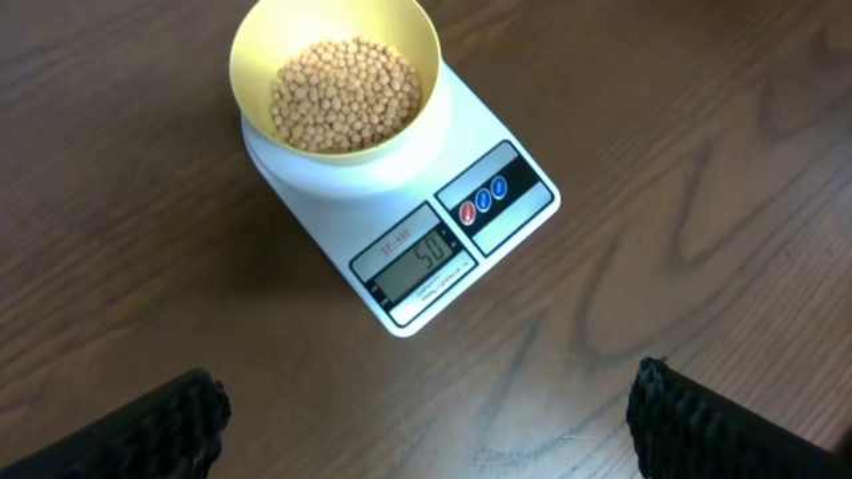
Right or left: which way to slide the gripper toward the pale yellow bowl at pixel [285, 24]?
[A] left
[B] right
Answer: [A]
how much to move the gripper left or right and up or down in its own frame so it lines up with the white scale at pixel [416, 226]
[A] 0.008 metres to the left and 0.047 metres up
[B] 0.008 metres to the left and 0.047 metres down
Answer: [B]
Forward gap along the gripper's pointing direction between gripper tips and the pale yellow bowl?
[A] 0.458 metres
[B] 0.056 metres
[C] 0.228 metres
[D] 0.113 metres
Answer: [C]
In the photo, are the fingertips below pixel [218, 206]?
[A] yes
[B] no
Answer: [A]
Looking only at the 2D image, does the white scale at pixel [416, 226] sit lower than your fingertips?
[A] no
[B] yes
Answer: [A]
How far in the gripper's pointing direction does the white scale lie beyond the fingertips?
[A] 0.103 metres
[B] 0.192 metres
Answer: [B]
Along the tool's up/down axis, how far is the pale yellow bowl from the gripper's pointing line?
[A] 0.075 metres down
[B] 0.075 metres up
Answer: [B]
